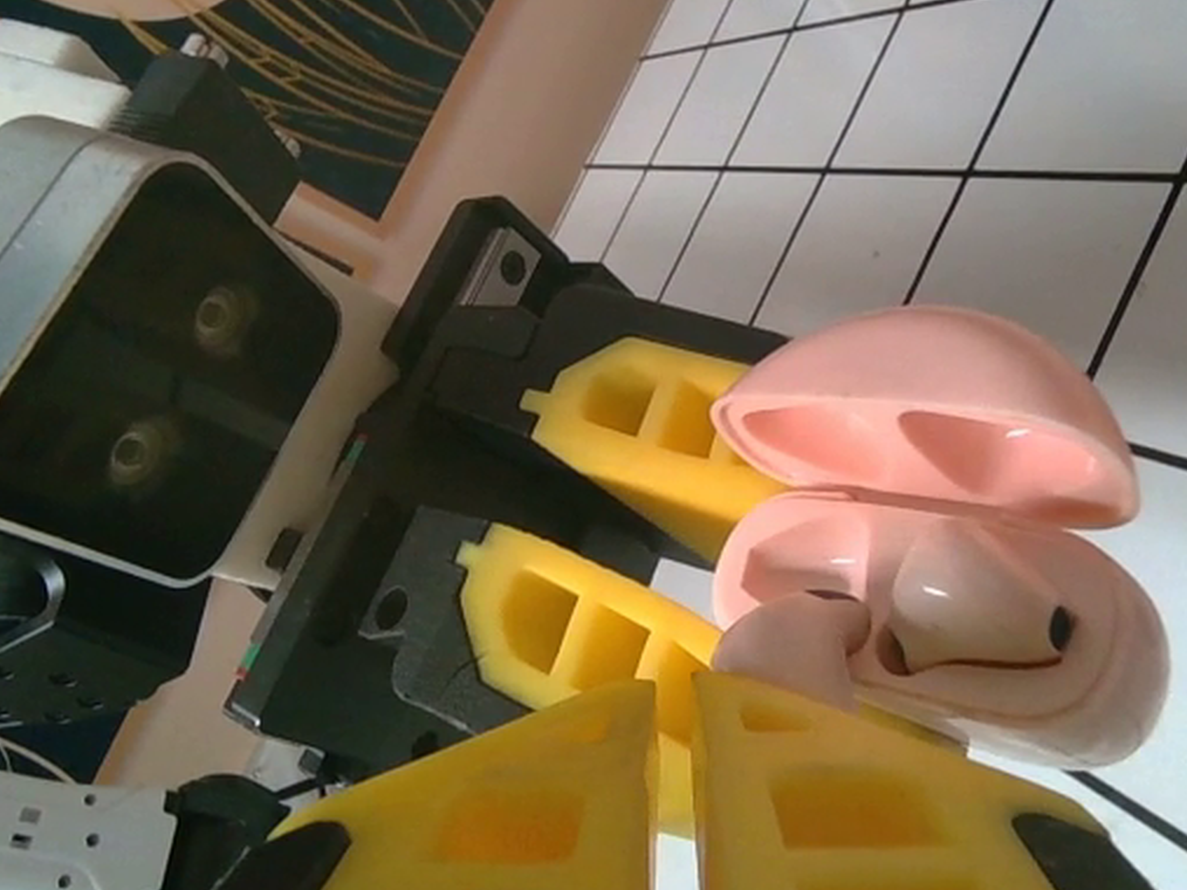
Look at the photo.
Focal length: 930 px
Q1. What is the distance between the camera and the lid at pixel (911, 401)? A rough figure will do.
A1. 9 cm

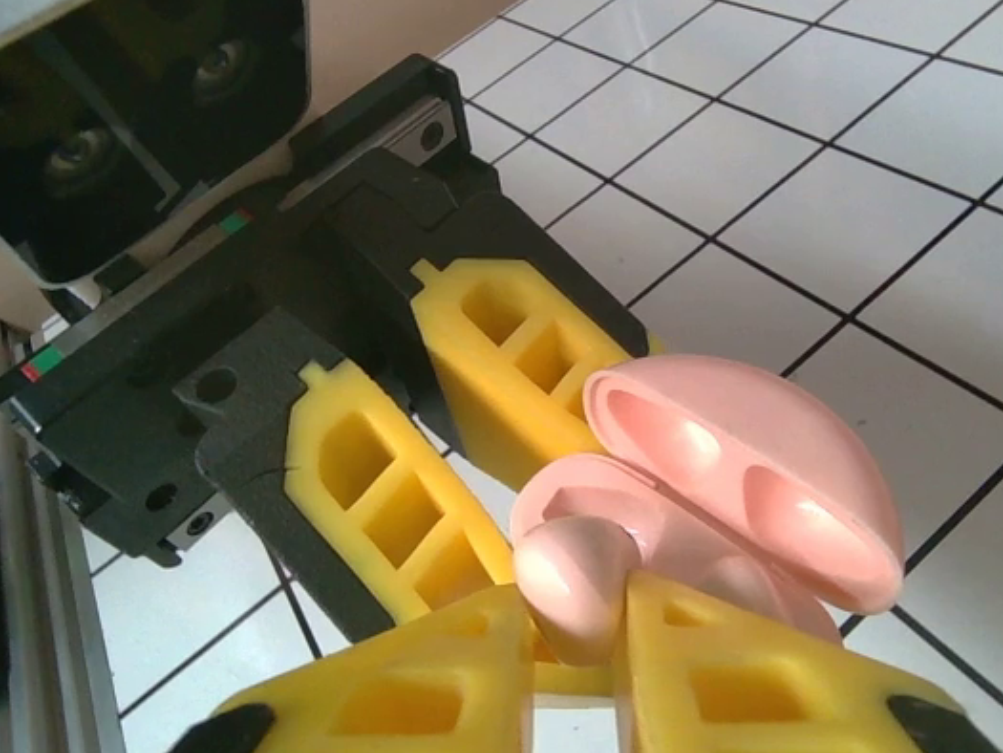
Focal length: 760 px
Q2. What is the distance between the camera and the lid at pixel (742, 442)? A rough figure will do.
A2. 9 cm

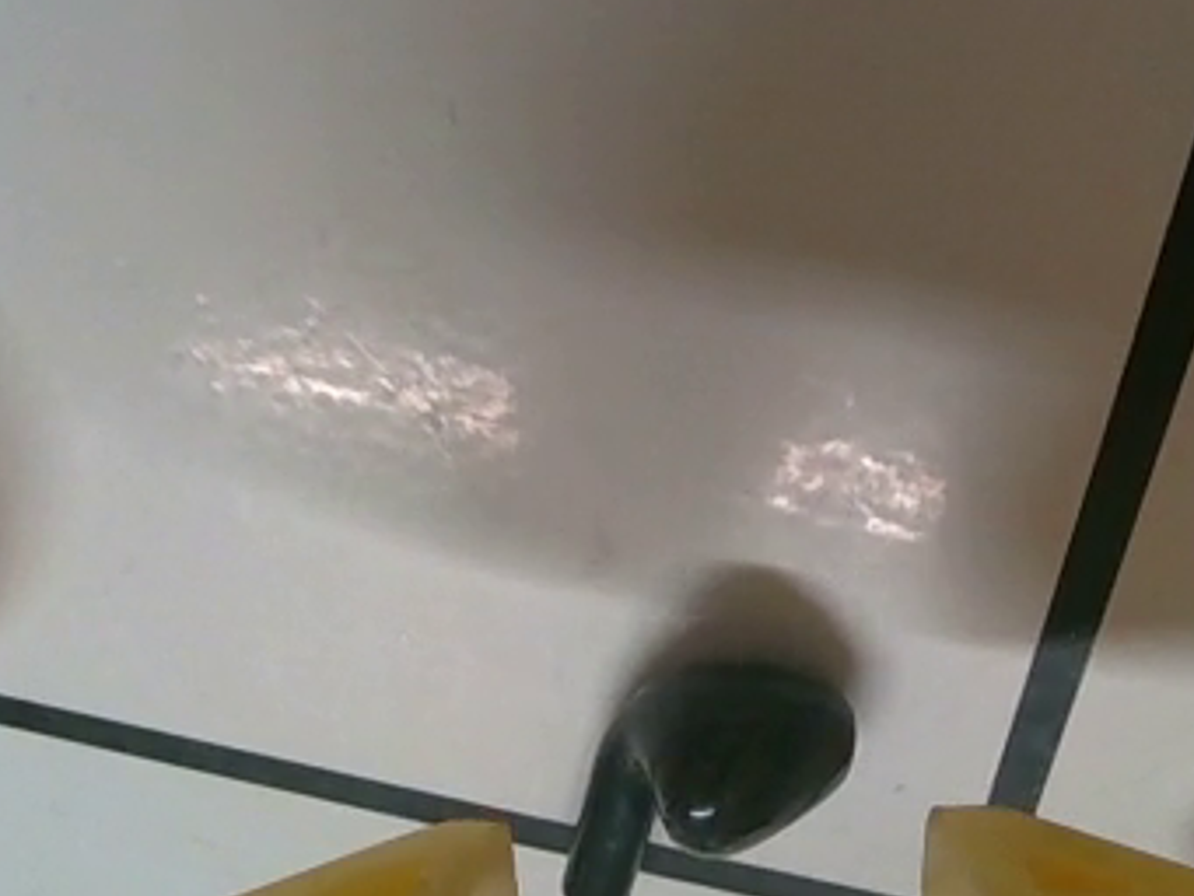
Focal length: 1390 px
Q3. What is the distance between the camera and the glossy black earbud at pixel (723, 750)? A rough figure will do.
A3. 10 cm

